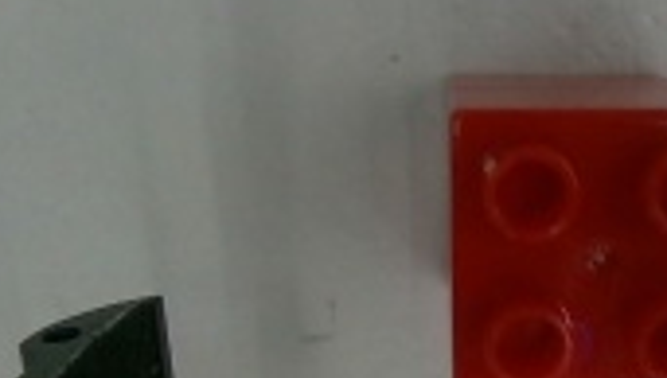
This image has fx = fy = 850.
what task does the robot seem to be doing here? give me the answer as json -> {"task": "possibly reaching for or moving near a red toy brick", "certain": false}
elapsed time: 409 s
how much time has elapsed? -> 409 seconds
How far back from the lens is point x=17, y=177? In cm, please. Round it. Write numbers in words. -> Thirteen centimetres.
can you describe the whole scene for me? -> a red toy brick with round studs sits on a plain greyish-white surface, partly cut off by the right edge. a dark, pointed piece that's probably a gripper finger pokes in at the bottom left. the surface between them is empty apart from a few small marks.
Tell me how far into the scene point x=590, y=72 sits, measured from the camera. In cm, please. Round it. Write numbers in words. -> Twelve centimetres.
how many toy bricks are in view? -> there's one toy brick in view.
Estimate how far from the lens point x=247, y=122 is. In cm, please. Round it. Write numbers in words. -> Thirteen centimetres.
